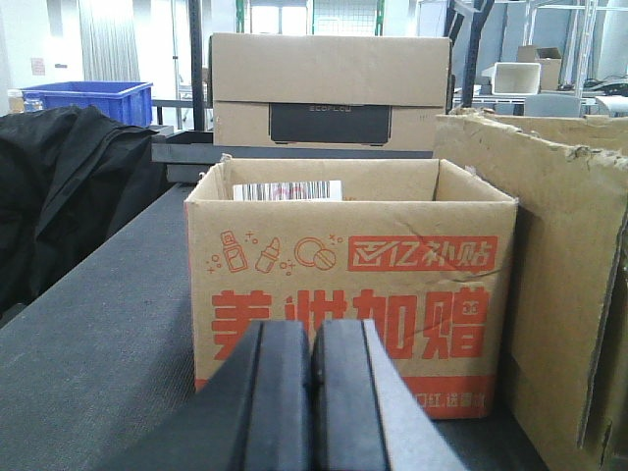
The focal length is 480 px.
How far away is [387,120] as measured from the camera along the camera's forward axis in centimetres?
94.5

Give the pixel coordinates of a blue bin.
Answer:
[88, 97]

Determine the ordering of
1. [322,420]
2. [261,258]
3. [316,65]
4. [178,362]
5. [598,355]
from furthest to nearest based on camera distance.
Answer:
[316,65]
[178,362]
[261,258]
[598,355]
[322,420]

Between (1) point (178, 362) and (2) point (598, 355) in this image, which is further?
(1) point (178, 362)

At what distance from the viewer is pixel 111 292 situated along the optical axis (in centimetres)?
49.0

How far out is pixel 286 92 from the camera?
0.918 m

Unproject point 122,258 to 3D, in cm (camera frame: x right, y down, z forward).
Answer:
(-21.5, 5.3, 58.1)

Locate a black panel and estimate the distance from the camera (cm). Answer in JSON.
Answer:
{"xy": [330, 125], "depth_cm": 93.6}

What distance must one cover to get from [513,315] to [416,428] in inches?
10.89

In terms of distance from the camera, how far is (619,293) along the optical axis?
223mm

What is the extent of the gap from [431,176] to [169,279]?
29.4 centimetres

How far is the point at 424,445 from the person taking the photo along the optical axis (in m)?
0.066

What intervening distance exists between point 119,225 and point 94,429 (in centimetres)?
73.4

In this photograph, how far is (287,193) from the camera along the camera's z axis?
0.413m

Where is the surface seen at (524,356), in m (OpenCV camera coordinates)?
(0.138, 0.089, 0.303)

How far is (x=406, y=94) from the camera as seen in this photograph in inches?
36.77

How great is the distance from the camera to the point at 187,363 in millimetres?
375

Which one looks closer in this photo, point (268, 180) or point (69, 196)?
point (268, 180)

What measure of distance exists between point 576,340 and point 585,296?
0.082 feet
